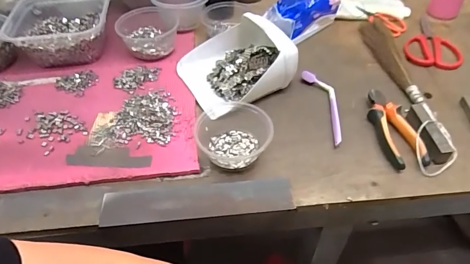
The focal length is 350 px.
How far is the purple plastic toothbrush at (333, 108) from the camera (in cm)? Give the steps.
Opposite edges: (303, 70), (339, 145)
Real size across the line of sight ≈ 13.5 cm
Apparent size = sqrt((339 - 303)^2 + (145 - 70)^2) = 83 px
Depth = focal length * real size / apparent size = 350 * 13.5 / 83 = 56.9 cm
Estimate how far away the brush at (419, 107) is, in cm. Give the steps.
Opposite edges: (367, 21), (447, 161)
Real size across the line of sight ≈ 27.9 cm
Apparent size = sqrt((447 - 367)^2 + (161 - 21)^2) = 161 px
Depth = focal length * real size / apparent size = 350 * 27.9 / 161 = 60.7 cm
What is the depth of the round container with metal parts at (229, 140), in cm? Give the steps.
Opposite edges: (194, 134), (273, 134)
Real size across the line of sight ≈ 11.7 cm
Apparent size = 273 - 194 = 79 px
Depth = focal length * real size / apparent size = 350 * 11.7 / 79 = 51.8 cm
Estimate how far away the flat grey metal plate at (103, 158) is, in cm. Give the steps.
Opposite edges: (66, 155), (151, 160)
Real size across the line of sight ≈ 12.5 cm
Apparent size = sqrt((151 - 66)^2 + (160 - 155)^2) = 85 px
Depth = focal length * real size / apparent size = 350 * 12.5 / 85 = 51.5 cm
